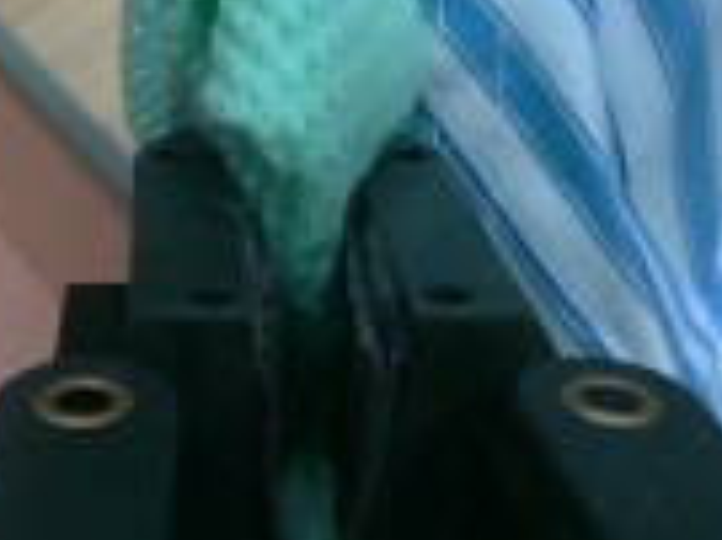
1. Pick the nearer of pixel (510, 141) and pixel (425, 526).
pixel (425, 526)
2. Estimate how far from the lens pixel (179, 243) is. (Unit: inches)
around 3.4 inches
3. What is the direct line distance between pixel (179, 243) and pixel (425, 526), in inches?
around 1.1 inches
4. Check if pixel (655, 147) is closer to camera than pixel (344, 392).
no
